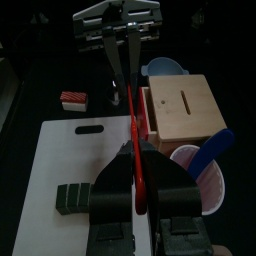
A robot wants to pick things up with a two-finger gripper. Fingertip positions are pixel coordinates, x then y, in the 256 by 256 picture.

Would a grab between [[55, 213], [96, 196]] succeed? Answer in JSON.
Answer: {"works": true}

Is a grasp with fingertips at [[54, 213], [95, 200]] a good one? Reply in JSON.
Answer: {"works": true}

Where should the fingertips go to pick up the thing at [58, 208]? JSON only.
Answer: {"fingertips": [[73, 177], [75, 228]]}

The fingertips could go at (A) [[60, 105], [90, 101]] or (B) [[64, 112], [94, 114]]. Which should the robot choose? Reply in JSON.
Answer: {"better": "A", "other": "slips"}

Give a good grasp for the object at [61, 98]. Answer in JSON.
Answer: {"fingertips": [[60, 105], [89, 105]]}

